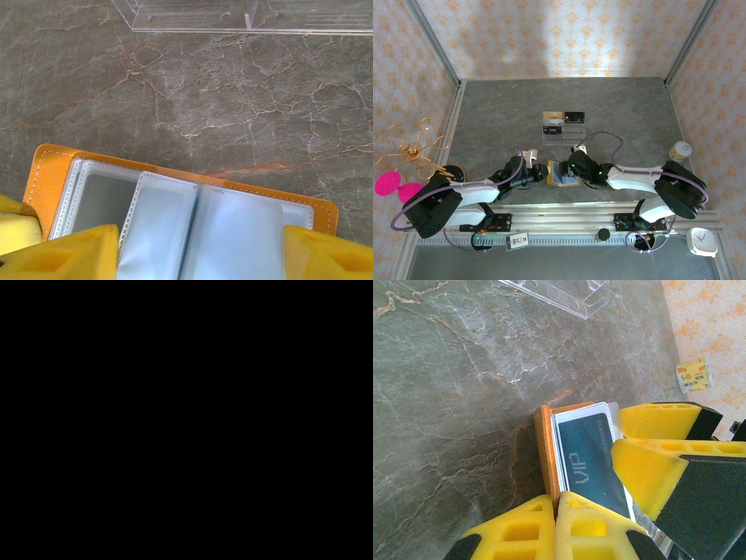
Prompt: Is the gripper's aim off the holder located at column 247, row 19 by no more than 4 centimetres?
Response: Nope.

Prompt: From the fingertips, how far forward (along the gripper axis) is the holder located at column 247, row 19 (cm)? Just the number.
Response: 11.0

